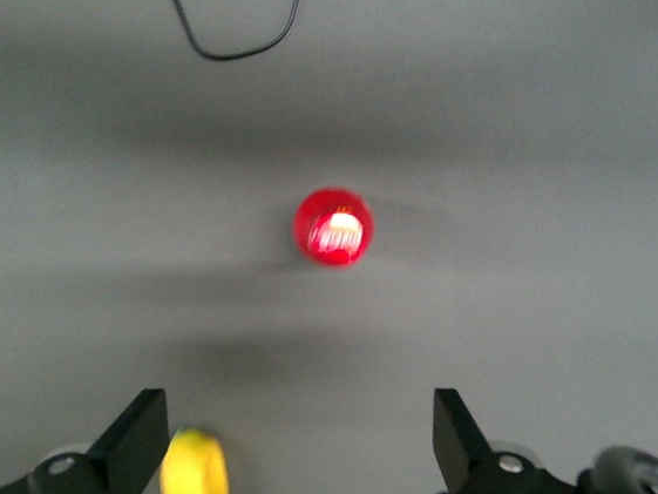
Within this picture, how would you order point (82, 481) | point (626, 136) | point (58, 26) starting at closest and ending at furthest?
point (82, 481), point (58, 26), point (626, 136)

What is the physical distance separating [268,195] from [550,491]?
1.029 ft

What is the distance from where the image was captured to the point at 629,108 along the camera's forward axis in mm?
385

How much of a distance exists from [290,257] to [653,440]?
0.373m

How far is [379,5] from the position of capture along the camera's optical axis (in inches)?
14.43

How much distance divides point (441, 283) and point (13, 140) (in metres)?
0.376

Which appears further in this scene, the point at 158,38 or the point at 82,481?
the point at 158,38

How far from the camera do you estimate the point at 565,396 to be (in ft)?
1.338

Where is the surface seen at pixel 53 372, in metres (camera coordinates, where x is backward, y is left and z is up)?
(-0.382, 0.236, -0.108)

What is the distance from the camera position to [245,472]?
0.399 meters

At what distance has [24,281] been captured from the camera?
0.374m

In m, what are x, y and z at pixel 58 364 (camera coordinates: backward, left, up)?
(-0.382, 0.232, -0.101)

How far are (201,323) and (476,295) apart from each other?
239 millimetres

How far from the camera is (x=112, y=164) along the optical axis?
36.8 cm

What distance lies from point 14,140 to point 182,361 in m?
0.229

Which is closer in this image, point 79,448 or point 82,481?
point 82,481

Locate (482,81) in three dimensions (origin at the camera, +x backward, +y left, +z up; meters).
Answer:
(-0.377, -0.128, 0.139)

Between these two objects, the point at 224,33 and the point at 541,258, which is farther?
the point at 541,258

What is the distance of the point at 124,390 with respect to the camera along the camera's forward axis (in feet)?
1.268

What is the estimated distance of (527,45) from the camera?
0.376 meters

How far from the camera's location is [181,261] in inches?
14.89

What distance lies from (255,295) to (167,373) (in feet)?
0.337

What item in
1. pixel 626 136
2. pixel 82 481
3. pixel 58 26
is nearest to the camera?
pixel 82 481
